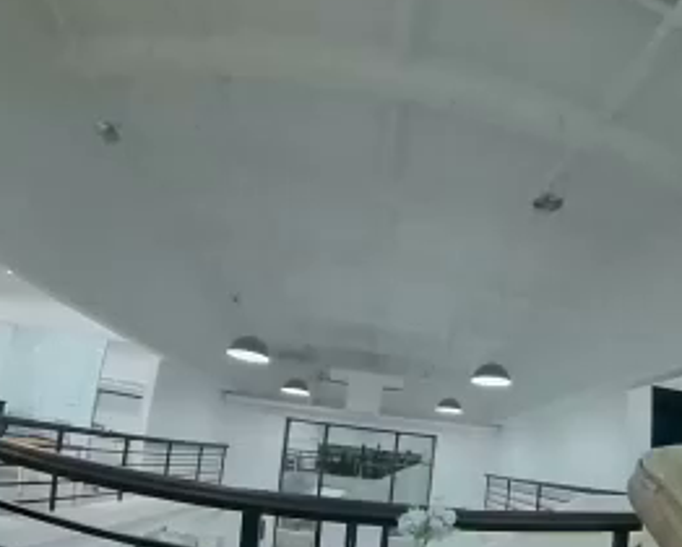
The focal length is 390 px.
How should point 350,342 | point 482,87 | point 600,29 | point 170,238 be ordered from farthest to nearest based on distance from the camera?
point 350,342, point 170,238, point 482,87, point 600,29

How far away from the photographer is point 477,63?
92.28 inches

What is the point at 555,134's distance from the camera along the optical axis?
8.221ft

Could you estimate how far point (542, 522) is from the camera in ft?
3.42

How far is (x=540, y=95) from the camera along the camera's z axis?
2.36 meters

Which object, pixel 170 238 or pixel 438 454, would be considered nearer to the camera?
pixel 170 238

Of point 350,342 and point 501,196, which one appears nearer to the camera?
point 501,196

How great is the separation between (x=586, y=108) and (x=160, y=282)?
4.86 m

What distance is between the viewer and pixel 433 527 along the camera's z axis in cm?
86.7

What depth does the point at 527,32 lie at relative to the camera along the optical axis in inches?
80.74

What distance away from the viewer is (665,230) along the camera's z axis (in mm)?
2788

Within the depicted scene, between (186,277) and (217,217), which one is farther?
(186,277)

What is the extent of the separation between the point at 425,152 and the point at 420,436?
5341 mm

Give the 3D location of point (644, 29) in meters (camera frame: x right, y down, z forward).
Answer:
(1.500, -1.500, 1.705)

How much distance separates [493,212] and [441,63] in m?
1.43

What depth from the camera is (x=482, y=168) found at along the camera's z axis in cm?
301.8

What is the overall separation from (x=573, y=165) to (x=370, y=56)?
5.344 ft

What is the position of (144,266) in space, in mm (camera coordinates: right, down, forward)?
(-2307, -143, 4865)

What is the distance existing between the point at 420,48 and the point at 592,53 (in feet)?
3.34

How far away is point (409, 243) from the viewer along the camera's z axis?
4038 millimetres

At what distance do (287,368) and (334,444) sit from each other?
62.25 inches

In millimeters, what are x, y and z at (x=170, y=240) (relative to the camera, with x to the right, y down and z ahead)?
(-1867, -394, 4599)

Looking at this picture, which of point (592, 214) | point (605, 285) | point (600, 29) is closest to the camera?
point (600, 29)
